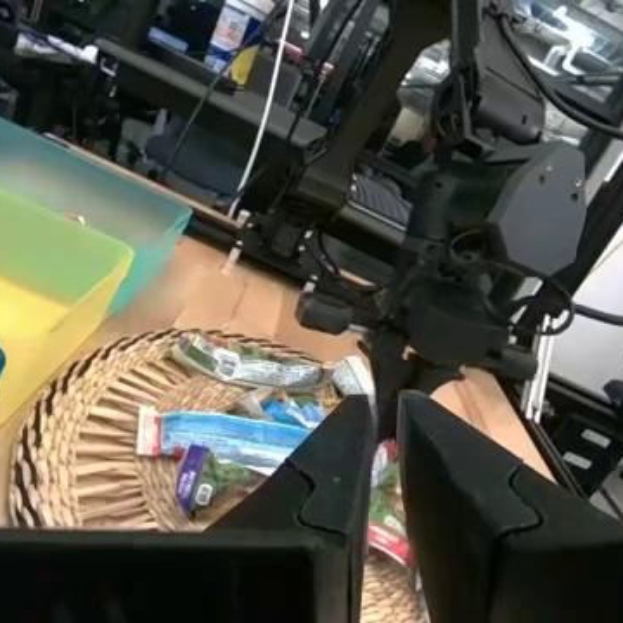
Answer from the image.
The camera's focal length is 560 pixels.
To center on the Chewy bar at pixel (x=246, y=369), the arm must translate left.
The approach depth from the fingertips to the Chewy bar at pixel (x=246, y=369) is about thirty-one centimetres.
